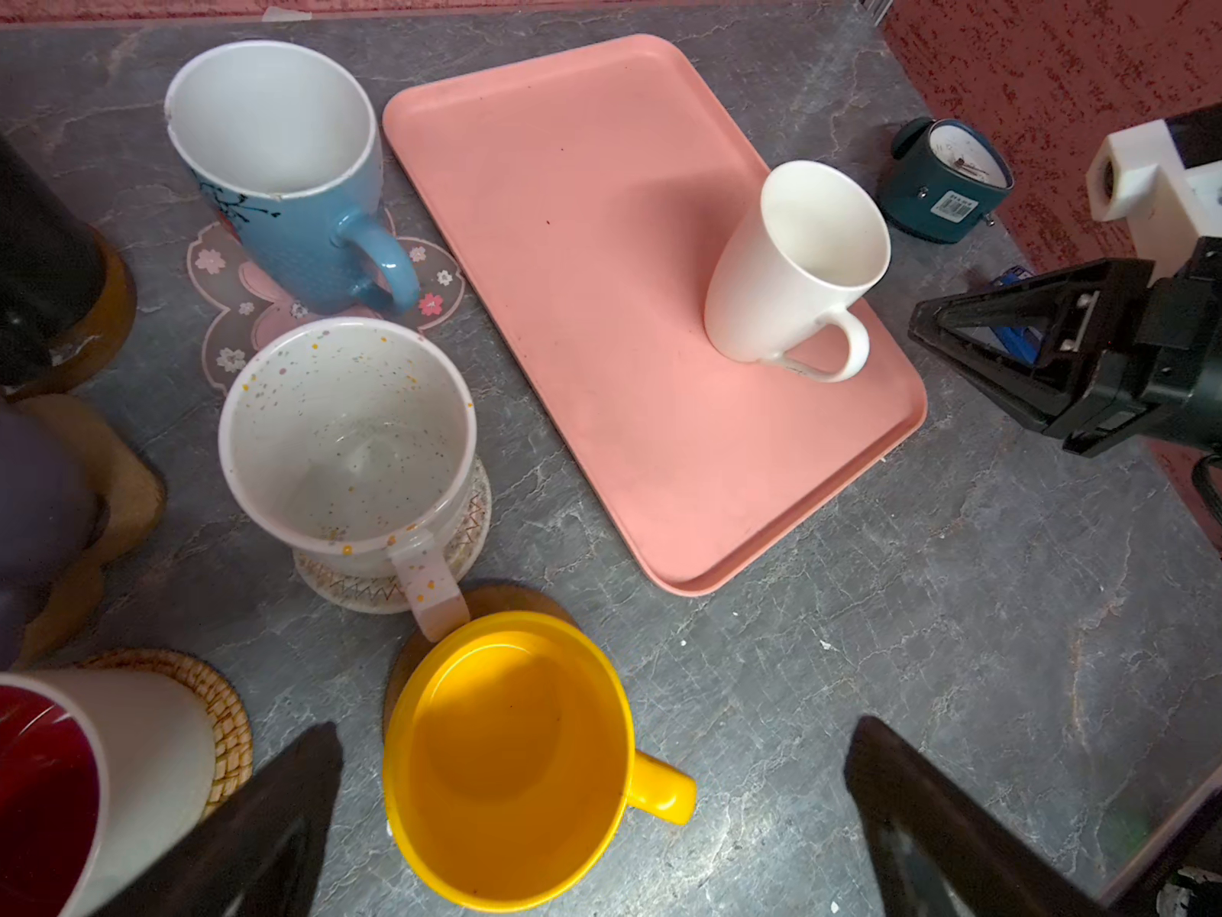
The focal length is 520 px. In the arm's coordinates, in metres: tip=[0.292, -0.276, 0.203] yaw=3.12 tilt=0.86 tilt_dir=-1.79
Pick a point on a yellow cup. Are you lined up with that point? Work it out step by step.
Yellow cup: pixel (515, 772)
Spot straight below the gripper: (507, 702)
Gap right in the picture ~ 0.006 m
Gap up in the picture ~ -0.029 m
Picture right, in the arm's axes = (cos(yaw), sin(yaw)) = (cos(3.12), sin(3.12)) = (-1.000, 0.022)
Picture up, in the arm's axes = (-sin(yaw), cos(yaw)) = (-0.022, -1.000)
Move = gap right * picture right + gap up * picture up = 0.006 * (-1.000, 0.022) + (-0.029) * (-0.022, -1.000) = (-0.005, 0.029) m
Target = tip + move = (0.292, -0.276) + (-0.005, 0.029) = (0.287, -0.247) m
Length of the move = sqrt((-0.005)**2 + 0.029**2) = 0.029 m
Lined up (within 0.02 m)? 0.029 >= 0.02, so no
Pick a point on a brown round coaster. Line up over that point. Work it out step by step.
Brown round coaster: pixel (169, 663)
Spot straight below the gripper: (507, 702)
Gap right in the picture ~ -0.155 m
Gap up in the picture ~ 0.018 m
Picture right, in the arm's axes = (cos(yaw), sin(yaw)) = (cos(3.12), sin(3.12)) = (-1.000, 0.022)
Picture up, in the arm's axes = (-sin(yaw), cos(yaw)) = (-0.022, -1.000)
Move = gap right * picture right + gap up * picture up = -0.155 * (-1.000, 0.022) + 0.018 * (-0.022, -1.000) = (0.155, -0.021) m
Target = tip + move = (0.292, -0.276) + (0.155, -0.021) = (0.447, -0.297) m
Length of the move = sqrt(0.155**2 + (-0.021)**2) = 0.156 m
Lined up before the move (within 0.02 m)? 0.156 >= 0.02, so no
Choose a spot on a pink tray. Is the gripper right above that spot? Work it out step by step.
Pink tray: pixel (586, 173)
Spot straight below the gripper: (507, 702)
Gap right in the picture ~ 0.042 m
Gap up in the picture ~ 0.342 m
Picture right, in the arm's axes = (cos(yaw), sin(yaw)) = (cos(3.12), sin(3.12)) = (-1.000, 0.022)
Picture up, in the arm's axes = (-sin(yaw), cos(yaw)) = (-0.022, -1.000)
Move = gap right * picture right + gap up * picture up = 0.042 * (-1.000, 0.022) + 0.342 * (-0.022, -1.000) = (-0.050, -0.341) m
Target = tip + move = (0.292, -0.276) + (-0.050, -0.341) = (0.242, -0.617) m
Length of the move = sqrt((-0.050)**2 + (-0.341)**2) = 0.345 m
Lined up (within 0.02 m)? 0.345 >= 0.02, so no
